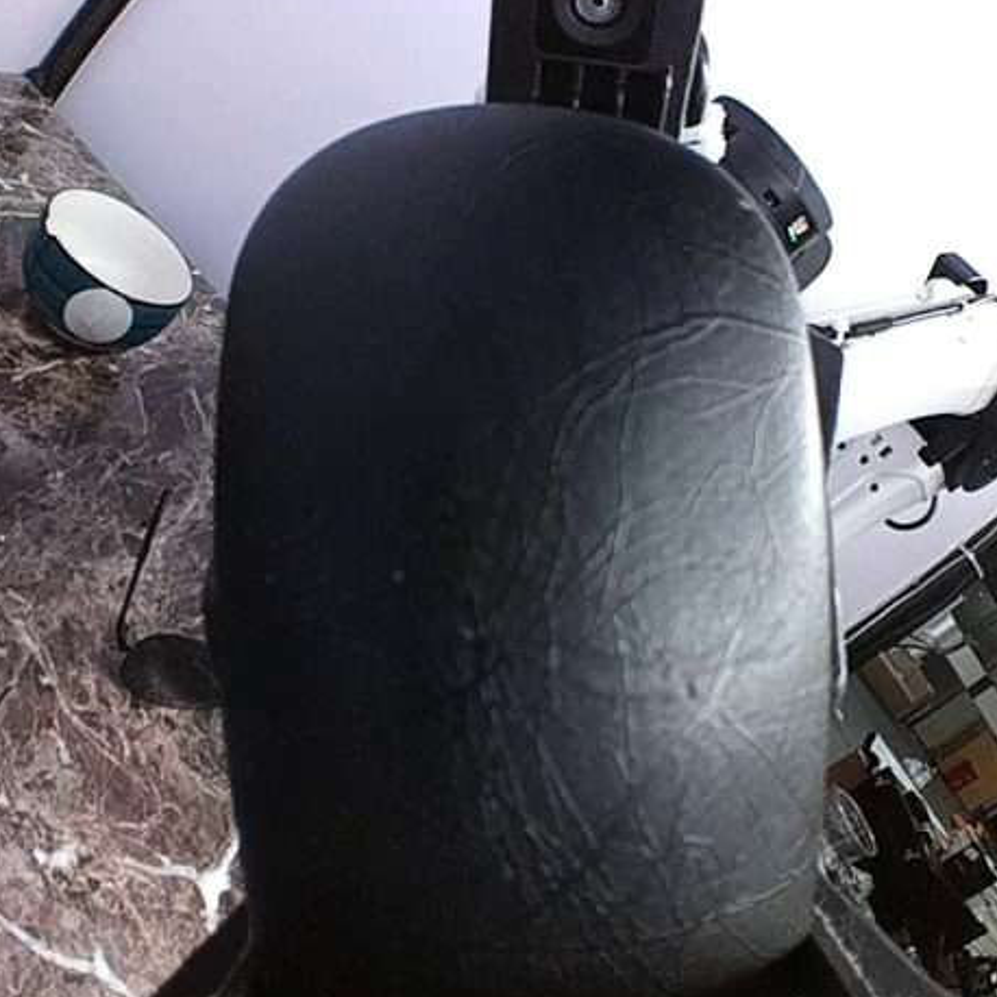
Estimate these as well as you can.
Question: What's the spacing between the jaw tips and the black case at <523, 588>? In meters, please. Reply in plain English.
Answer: The Euclidean distance from the gripper fingertips to the black case at <523, 588> is 0.058 meters.

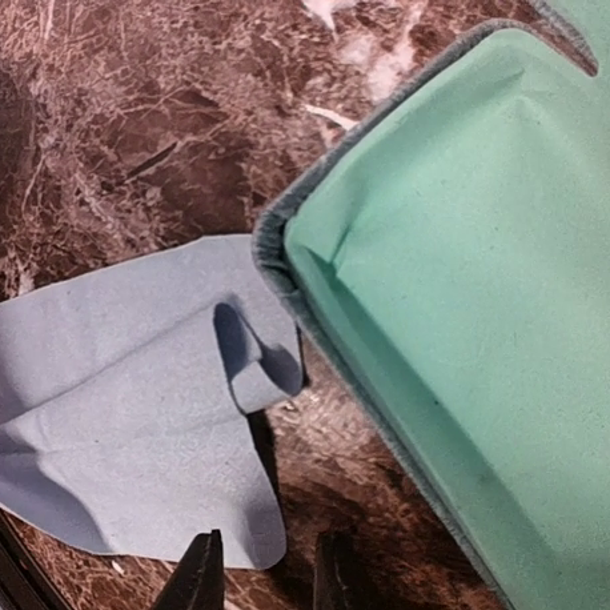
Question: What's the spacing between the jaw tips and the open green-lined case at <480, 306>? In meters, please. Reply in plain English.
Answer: The Euclidean distance from the gripper fingertips to the open green-lined case at <480, 306> is 0.069 meters.

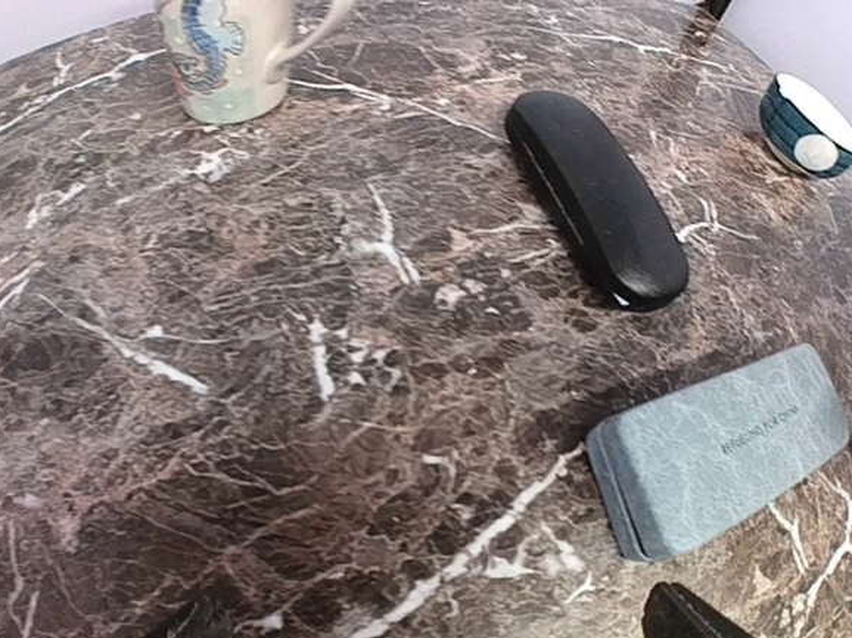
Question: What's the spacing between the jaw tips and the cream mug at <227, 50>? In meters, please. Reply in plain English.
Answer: The Euclidean distance from the gripper fingertips to the cream mug at <227, 50> is 0.283 meters.

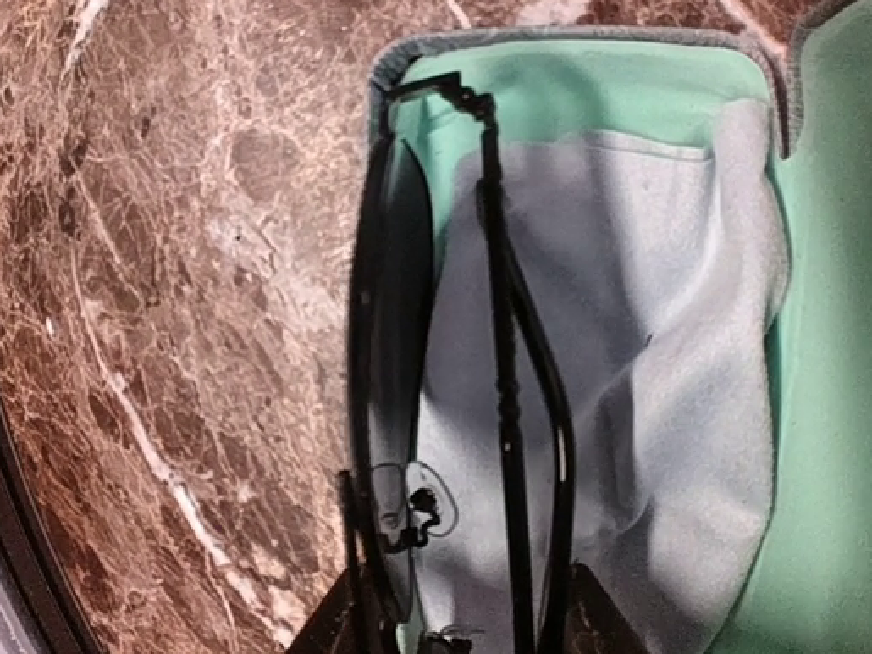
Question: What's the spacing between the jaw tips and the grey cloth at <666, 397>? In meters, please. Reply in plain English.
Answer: The Euclidean distance from the gripper fingertips to the grey cloth at <666, 397> is 0.049 meters.

